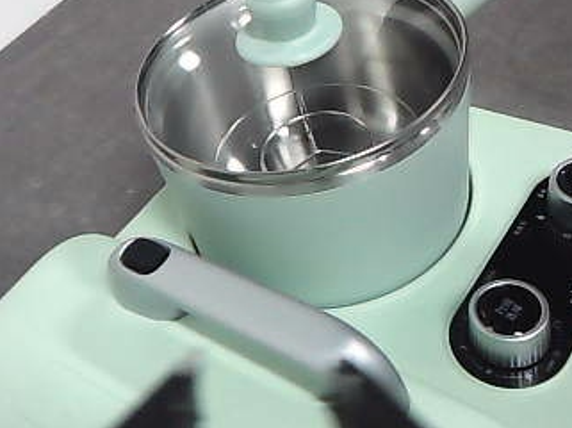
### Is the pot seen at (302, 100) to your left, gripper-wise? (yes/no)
no

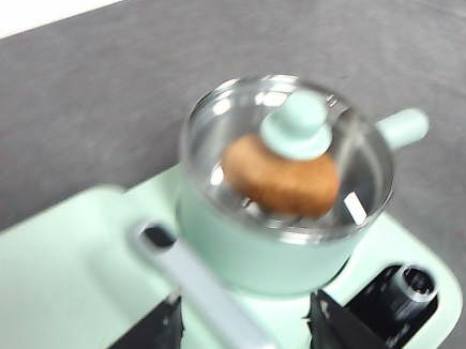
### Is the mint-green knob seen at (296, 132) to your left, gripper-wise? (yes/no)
no

